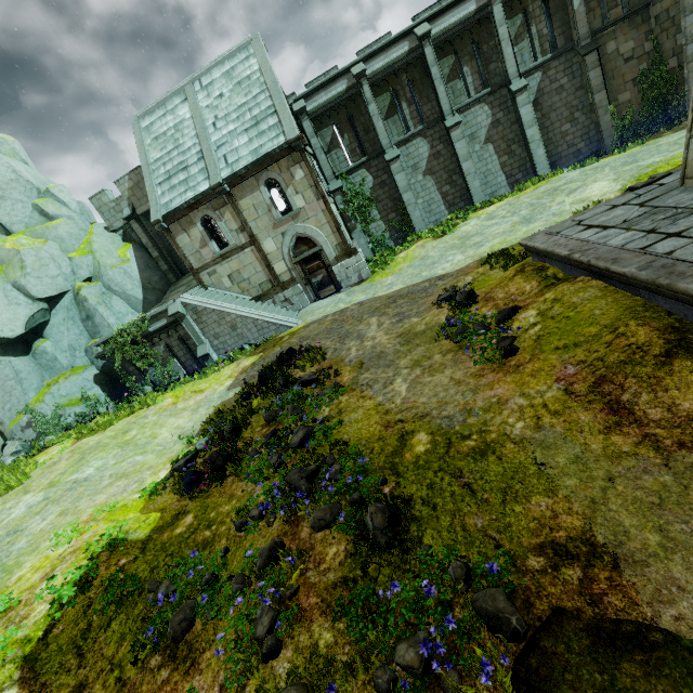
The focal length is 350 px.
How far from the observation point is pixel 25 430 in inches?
707

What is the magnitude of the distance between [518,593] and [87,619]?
6.40m

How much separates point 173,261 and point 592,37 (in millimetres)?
27488

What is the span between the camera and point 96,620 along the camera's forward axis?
5438mm

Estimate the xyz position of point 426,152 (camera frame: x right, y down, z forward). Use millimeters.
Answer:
(4701, -11482, 20469)

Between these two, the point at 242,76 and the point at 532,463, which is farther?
the point at 242,76

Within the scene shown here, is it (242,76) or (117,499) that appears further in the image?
(242,76)

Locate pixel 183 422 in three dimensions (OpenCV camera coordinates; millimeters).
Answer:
(-6088, 2852, 12945)

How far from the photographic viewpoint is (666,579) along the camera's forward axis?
3.04 m

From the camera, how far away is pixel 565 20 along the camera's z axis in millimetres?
17984

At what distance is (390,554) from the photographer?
4363 millimetres

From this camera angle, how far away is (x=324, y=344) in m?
12.9

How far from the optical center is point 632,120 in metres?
18.8

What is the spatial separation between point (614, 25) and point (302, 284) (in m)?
21.0

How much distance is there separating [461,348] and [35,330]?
2285 centimetres

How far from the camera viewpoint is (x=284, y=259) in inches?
737

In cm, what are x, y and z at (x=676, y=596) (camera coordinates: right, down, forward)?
(278, 211, 293)

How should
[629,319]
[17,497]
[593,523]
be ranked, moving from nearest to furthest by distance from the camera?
1. [593,523]
2. [629,319]
3. [17,497]

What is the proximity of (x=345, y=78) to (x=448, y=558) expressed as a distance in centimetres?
2314

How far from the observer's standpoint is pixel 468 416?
6.00 metres

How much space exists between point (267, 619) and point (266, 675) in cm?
52

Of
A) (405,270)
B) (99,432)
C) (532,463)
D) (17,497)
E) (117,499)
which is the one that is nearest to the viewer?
(532,463)

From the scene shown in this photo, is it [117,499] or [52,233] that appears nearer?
[117,499]
